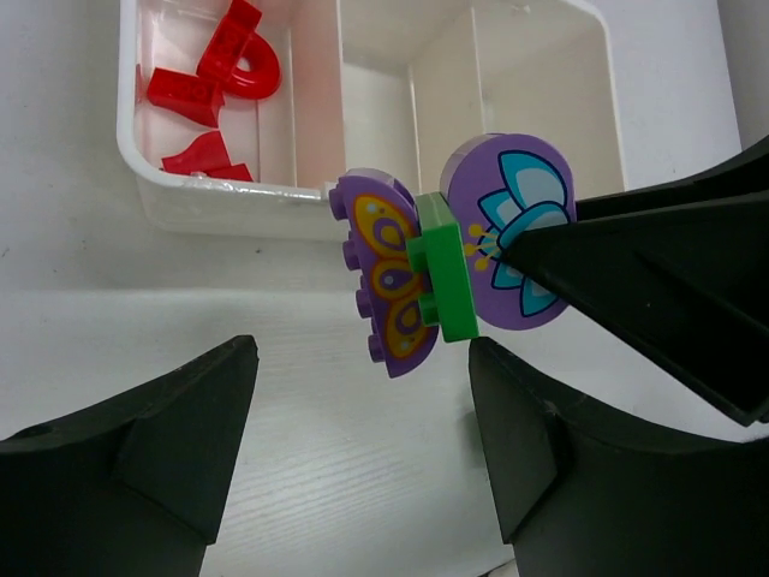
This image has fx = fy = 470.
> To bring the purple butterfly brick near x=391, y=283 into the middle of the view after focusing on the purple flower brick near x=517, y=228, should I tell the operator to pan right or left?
left
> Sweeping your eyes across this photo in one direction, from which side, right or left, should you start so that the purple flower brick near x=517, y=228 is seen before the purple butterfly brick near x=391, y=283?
right
